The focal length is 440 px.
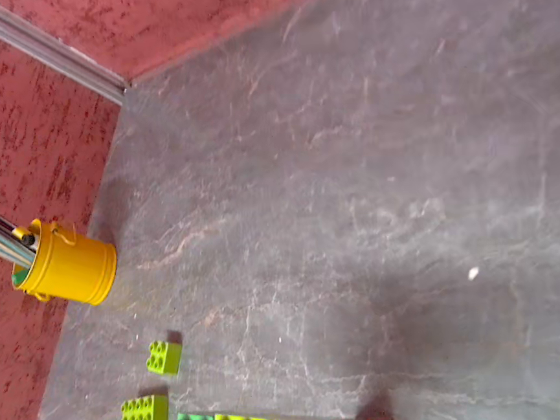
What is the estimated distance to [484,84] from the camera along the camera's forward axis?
334 mm

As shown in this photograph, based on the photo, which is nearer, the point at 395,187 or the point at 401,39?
the point at 395,187

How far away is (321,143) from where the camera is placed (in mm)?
428

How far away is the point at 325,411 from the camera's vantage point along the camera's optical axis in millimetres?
333

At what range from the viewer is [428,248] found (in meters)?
0.32

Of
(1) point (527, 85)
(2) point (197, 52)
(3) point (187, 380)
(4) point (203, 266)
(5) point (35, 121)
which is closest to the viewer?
(1) point (527, 85)

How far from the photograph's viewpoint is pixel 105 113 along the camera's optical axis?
865 mm

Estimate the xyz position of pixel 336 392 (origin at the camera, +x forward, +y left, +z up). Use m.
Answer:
(0.333, -0.043, -0.133)

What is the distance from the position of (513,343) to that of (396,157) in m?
0.16

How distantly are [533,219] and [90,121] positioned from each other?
789 mm

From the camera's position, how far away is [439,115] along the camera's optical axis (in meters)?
0.35

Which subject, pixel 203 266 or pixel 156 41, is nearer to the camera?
pixel 203 266

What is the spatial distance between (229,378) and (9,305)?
525 mm

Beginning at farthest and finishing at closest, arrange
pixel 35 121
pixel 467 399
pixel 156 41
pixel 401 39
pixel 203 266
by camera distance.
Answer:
pixel 35 121, pixel 156 41, pixel 203 266, pixel 401 39, pixel 467 399

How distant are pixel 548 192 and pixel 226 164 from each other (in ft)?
1.10

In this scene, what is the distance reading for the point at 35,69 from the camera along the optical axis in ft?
2.54

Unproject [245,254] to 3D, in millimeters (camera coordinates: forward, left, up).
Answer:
(452, 38, -44)

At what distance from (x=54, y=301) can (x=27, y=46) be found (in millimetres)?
424

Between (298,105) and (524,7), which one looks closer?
(524,7)

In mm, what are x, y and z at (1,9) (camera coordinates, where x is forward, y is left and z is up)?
(716, 462, 306)

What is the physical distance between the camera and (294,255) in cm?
40.6

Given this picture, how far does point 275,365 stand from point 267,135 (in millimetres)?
231

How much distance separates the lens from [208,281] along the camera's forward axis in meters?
0.48
